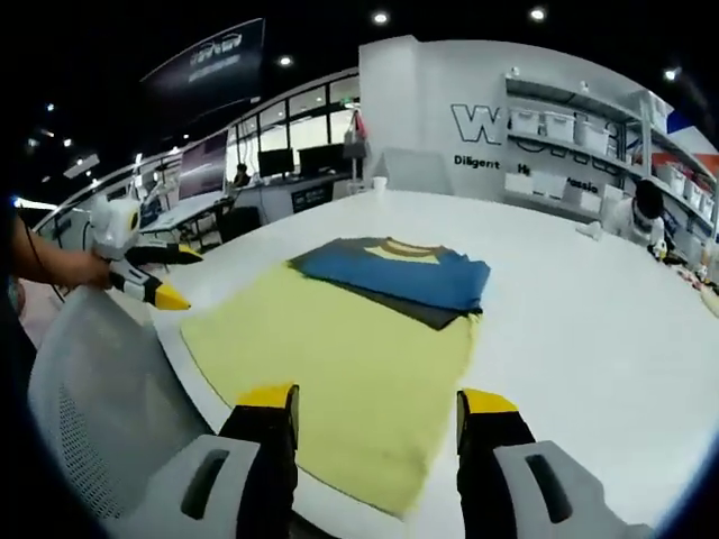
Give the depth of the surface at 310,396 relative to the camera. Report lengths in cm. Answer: Somewhere near 19.8 centimeters.
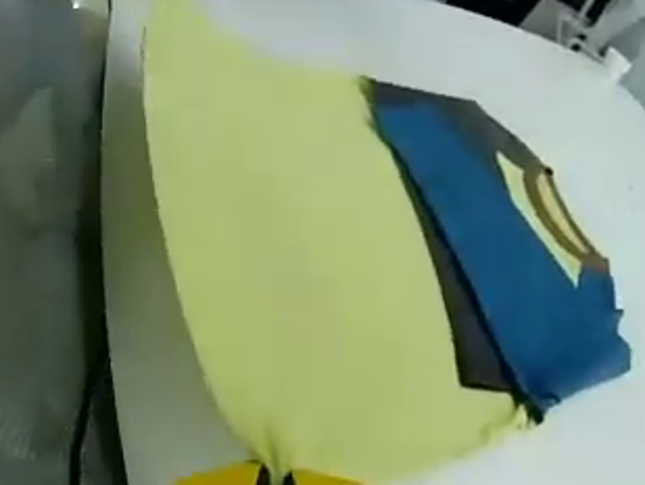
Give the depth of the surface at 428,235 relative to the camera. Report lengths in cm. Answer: Somewhere near 32.7 centimeters.
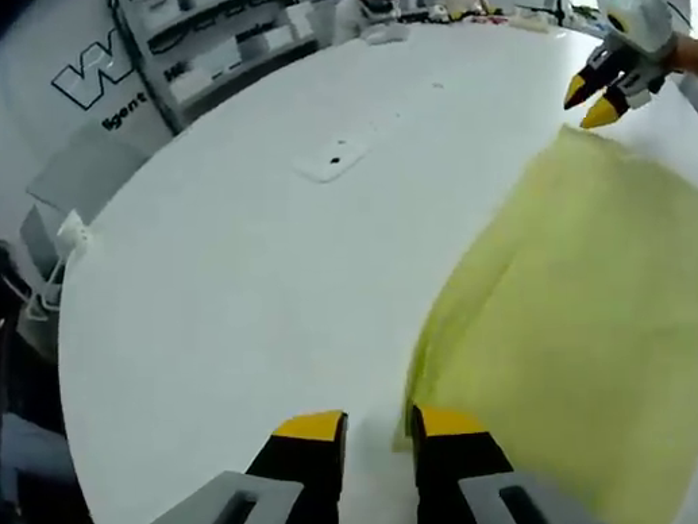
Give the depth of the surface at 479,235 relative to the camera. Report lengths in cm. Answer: Somewhere near 18.3 centimeters.
